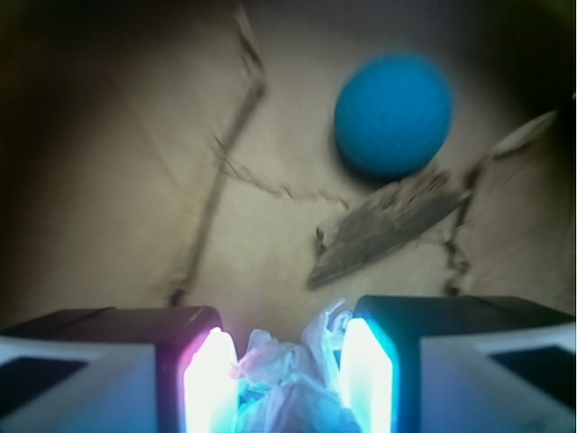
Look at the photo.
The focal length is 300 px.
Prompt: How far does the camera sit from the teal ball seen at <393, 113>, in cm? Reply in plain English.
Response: The distance from the camera to the teal ball seen at <393, 113> is 9.5cm.

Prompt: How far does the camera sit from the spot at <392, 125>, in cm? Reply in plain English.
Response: The distance from the camera to the spot at <392, 125> is 9.6cm.

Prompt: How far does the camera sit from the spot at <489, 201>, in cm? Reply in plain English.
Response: The distance from the camera to the spot at <489, 201> is 11.9cm.

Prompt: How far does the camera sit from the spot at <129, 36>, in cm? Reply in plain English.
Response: The distance from the camera to the spot at <129, 36> is 12.0cm.

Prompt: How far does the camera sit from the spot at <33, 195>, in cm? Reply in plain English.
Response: The distance from the camera to the spot at <33, 195> is 11.2cm.

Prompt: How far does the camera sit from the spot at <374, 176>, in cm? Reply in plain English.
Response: The distance from the camera to the spot at <374, 176> is 12.0cm.

